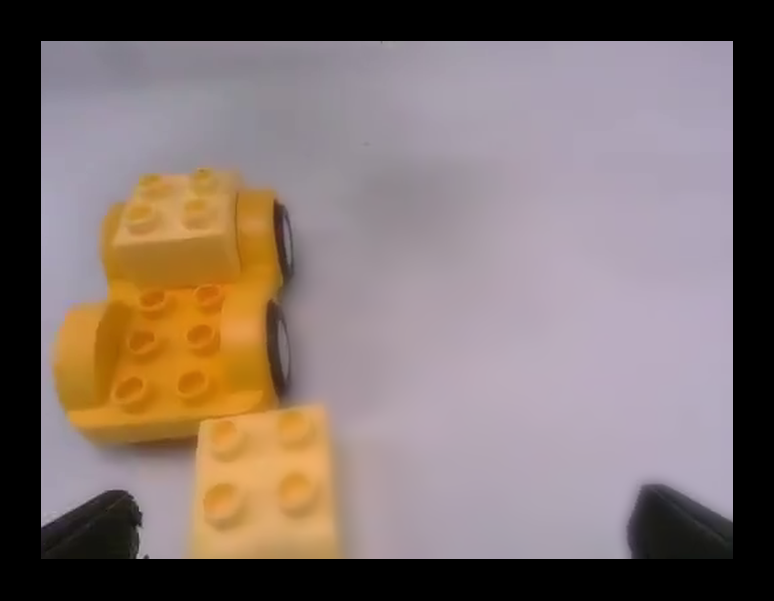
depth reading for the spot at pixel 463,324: 17.7 centimetres
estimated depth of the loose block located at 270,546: 11.0 centimetres
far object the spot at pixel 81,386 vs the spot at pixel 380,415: the spot at pixel 380,415
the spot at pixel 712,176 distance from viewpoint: 23.2 centimetres
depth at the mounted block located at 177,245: 15.3 centimetres
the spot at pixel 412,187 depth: 23.2 centimetres
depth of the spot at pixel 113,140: 27.0 centimetres
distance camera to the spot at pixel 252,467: 12.1 centimetres
